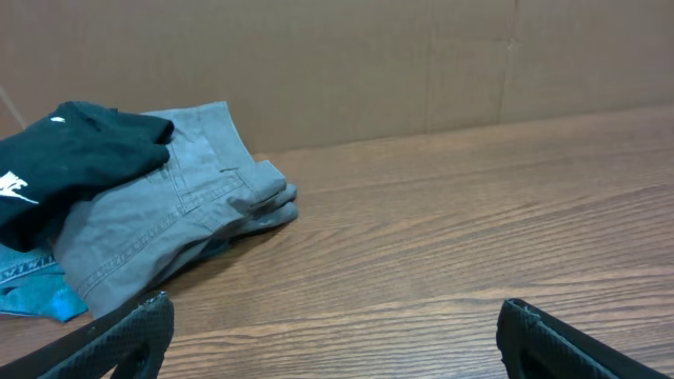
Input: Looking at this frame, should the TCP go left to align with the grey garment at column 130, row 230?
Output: yes
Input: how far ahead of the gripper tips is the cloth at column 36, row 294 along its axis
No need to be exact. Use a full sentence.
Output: The forward offset of the cloth at column 36, row 294 from the gripper's fingertips along the approach axis is 0.17m.
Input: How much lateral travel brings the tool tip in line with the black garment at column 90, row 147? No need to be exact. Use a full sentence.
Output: I need to move sideways to line up with the black garment at column 90, row 147, and the move is 0.24m left.
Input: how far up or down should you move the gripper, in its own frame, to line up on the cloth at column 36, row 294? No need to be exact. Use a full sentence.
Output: The up/down offset of the cloth at column 36, row 294 from the tool axis, in the gripper frame, is 0.16m down.
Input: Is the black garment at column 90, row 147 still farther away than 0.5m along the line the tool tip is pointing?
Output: no
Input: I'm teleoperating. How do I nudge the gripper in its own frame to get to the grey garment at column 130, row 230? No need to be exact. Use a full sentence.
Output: Using the gripper's own axes, the move from the fingertips to the grey garment at column 130, row 230 is 0.19m left, 0.10m down and 0.19m forward.
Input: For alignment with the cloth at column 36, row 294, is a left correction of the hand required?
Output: yes
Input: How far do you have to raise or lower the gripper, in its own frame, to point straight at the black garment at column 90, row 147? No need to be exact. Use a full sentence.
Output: For the arm to point straight at the black garment at column 90, row 147, its up/down shift in the tool frame is 0.04m down.
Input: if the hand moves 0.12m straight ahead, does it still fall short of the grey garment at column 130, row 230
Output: yes
